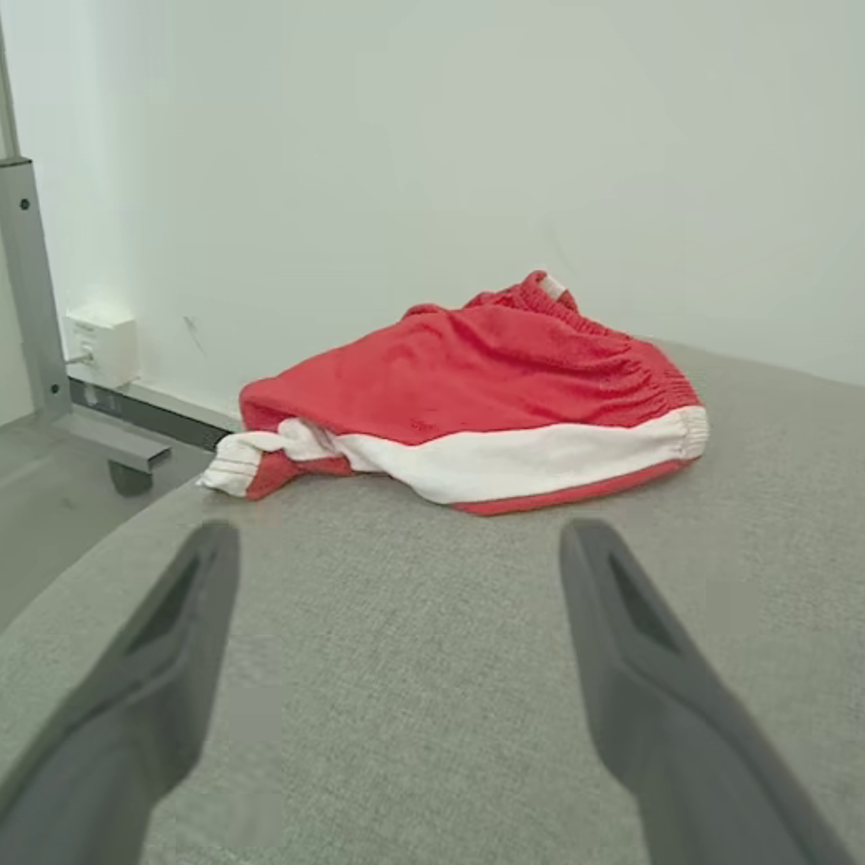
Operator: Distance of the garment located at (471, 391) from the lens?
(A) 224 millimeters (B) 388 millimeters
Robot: (B) 388 millimeters
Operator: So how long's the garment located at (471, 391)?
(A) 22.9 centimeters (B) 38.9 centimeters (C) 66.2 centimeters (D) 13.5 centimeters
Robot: (A) 22.9 centimeters
